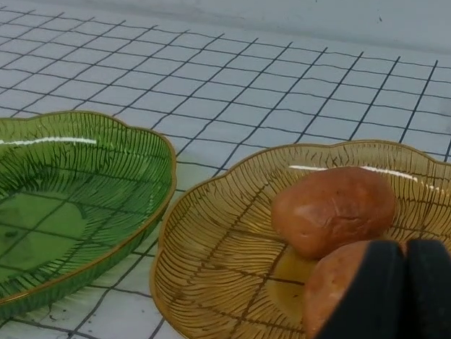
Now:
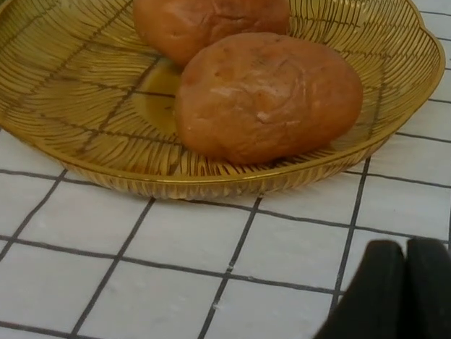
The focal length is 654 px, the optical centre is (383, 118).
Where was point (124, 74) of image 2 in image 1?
[260, 260]
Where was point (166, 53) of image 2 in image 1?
[295, 246]
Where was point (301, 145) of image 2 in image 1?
out of view
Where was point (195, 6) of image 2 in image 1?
[321, 210]
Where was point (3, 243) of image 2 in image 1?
out of view
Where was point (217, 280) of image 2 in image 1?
out of view
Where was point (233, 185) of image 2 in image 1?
out of view
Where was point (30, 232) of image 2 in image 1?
out of view
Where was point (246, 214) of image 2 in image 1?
out of view
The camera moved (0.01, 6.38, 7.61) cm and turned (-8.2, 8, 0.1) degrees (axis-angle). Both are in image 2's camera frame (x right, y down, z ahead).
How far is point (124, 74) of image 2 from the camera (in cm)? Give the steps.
Match in image 1: (260, 260)
Lens distortion: small
With the camera's turn undone = (260, 260) rotated by (8.2, -8, -0.1) degrees = (166, 168)
Parallax in y = 168 - 74 = 94 px
Pixels from centre = 168 - 118 = 50 px
Depth = (focal length * move down - pixels from centre * move ahead) / parallax = (654 * 6.38 - 50 * 7.61) / 94 = (4172.52 - 380.5) / 94 = 3792.02 / 94 = 40.3 cm
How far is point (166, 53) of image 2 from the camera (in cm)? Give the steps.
Match in image 1: (295, 246)
Lens distortion: small
With the camera's turn undone = (295, 246) rotated by (8.2, -8, -0.1) degrees = (202, 153)
Parallax in y = 153 - 53 = 100 px
Pixels from centre = 153 - 118 = 35 px
Depth = (focal length * move down - pixels from centre * move ahead) / parallax = (654 * 6.38 - 35 * 7.61) / 100 = (4172.52 - 266.35) / 100 = 3906.17 / 100 = 39.1 cm
